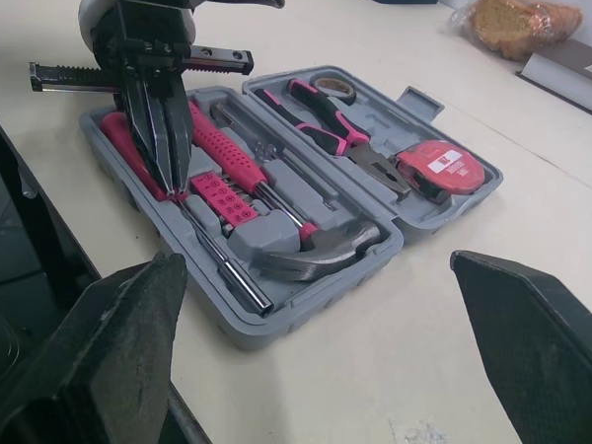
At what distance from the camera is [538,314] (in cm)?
6.7

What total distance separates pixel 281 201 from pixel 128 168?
0.305ft

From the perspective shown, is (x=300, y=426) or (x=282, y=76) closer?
(x=300, y=426)

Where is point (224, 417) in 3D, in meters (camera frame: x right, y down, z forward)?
(-0.030, 0.081, 0.161)

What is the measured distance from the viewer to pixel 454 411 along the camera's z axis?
183 mm

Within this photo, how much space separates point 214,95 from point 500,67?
47.7cm

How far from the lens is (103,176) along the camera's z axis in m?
0.242

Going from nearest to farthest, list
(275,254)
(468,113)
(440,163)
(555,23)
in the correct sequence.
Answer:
1. (275,254)
2. (440,163)
3. (468,113)
4. (555,23)

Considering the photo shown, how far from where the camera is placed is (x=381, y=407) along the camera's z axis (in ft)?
0.581

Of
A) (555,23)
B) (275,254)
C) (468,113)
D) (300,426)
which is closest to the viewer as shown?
(300,426)

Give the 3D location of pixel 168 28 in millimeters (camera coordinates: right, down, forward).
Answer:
(-72, -110, 220)

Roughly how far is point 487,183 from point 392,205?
0.341 feet

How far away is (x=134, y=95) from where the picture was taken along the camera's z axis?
0.706 ft

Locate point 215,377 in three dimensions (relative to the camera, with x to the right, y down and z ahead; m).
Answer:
(-0.035, 0.069, 0.171)

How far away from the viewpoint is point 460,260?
9.8 centimetres

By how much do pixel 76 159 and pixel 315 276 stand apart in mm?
171

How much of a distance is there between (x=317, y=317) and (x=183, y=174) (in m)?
0.109

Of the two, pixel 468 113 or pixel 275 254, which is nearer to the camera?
pixel 275 254

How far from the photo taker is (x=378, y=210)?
0.810 ft

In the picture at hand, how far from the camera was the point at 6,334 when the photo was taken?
0.390 m

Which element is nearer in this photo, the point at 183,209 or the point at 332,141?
the point at 183,209

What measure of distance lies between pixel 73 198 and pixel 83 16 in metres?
0.104

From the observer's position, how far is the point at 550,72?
1.780ft
